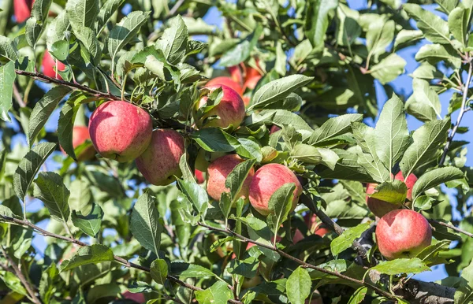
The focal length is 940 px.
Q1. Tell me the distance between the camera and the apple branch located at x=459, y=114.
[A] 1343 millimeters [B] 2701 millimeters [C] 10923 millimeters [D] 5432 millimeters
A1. [A] 1343 millimeters

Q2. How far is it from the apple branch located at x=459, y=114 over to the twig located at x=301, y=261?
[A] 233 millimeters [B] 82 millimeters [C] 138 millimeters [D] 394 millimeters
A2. [D] 394 millimeters

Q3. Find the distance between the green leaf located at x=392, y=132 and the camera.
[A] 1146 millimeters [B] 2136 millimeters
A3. [A] 1146 millimeters

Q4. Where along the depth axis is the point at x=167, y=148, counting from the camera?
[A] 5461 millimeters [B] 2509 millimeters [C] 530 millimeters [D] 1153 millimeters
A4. [D] 1153 millimeters

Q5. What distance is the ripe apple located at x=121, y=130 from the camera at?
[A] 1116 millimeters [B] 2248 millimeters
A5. [A] 1116 millimeters

